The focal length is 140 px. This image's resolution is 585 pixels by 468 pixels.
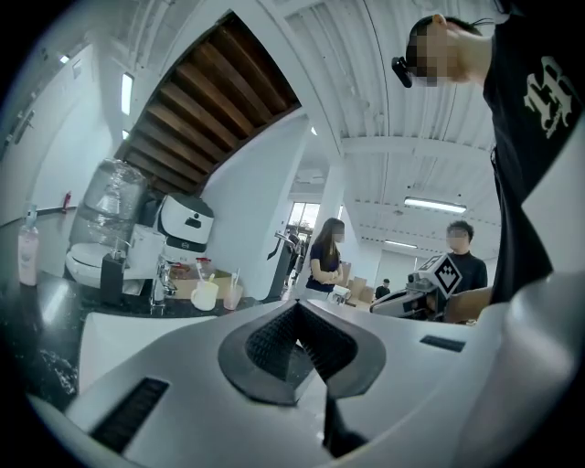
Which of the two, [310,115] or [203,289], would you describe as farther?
[310,115]

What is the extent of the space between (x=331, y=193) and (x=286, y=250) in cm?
104.7

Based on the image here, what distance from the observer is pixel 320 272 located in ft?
3.865

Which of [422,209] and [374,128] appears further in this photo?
[422,209]

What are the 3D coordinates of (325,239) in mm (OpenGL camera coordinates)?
(293, -74, -1265)

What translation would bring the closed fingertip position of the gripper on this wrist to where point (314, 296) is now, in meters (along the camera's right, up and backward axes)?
(0.179, -0.539, -1.080)

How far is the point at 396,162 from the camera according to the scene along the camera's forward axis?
5.727ft

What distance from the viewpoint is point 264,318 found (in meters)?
0.072

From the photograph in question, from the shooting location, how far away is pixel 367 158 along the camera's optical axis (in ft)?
6.333

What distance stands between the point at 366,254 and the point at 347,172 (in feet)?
13.232

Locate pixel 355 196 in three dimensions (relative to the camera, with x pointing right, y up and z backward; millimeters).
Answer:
(1476, 877, -3152)

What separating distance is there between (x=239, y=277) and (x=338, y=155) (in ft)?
6.498

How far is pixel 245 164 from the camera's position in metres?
1.671

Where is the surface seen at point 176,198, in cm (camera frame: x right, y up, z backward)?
(-112.2, 31.8, -106.9)

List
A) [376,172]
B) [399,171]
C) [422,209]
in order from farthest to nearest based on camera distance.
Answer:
[422,209]
[376,172]
[399,171]

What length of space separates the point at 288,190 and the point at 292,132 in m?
0.801

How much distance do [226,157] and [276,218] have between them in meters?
1.316

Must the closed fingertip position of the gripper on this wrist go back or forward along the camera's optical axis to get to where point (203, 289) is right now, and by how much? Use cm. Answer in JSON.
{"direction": "forward", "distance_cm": 32.5}

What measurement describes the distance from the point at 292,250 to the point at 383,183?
214.1cm

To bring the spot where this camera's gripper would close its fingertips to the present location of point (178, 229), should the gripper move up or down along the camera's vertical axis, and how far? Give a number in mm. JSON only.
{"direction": "up", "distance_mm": 73}

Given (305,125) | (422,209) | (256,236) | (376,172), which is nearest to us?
(256,236)

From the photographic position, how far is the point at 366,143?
5.104 feet

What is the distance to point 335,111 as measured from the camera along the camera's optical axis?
1.314 meters

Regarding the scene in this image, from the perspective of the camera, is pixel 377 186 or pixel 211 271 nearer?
pixel 211 271

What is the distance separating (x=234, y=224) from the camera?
4.509ft

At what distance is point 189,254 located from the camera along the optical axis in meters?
1.161

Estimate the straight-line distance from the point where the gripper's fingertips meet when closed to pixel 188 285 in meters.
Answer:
0.830
